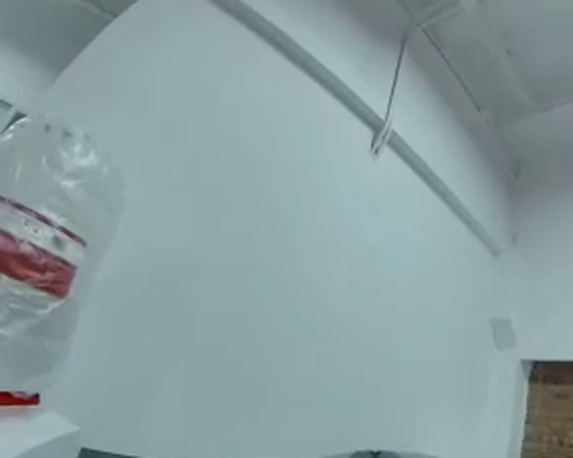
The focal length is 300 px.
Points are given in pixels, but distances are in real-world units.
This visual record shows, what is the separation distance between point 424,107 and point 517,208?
105.4cm

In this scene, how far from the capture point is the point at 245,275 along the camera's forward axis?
0.805 metres

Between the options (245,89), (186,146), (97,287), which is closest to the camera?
(97,287)

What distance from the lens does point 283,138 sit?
97.8 centimetres

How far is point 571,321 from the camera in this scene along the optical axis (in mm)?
1111

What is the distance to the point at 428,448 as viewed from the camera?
94.0 cm

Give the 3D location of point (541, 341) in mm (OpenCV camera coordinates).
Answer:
(1371, 561, 1201)

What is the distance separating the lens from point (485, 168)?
1636 mm

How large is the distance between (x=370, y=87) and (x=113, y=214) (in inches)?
41.41

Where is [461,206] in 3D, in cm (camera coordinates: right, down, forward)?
(85.4, -14.7, 139.1)

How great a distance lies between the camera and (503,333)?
132.4 cm

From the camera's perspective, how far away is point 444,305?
3.900ft

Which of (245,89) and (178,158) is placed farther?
(245,89)

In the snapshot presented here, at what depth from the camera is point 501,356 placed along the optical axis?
1.310 m

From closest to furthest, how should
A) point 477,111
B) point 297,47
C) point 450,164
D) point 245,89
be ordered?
point 245,89 < point 297,47 < point 450,164 < point 477,111

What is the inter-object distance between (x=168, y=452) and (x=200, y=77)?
0.964 m

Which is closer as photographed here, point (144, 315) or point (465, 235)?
point (144, 315)

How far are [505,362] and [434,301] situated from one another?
70.7 cm

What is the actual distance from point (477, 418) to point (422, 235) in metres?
1.012

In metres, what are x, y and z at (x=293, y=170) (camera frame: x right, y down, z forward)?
(0.019, -0.178, 0.967)

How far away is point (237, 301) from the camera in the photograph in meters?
0.777

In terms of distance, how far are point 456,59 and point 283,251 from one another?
5.586ft

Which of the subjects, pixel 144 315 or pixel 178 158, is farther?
pixel 178 158
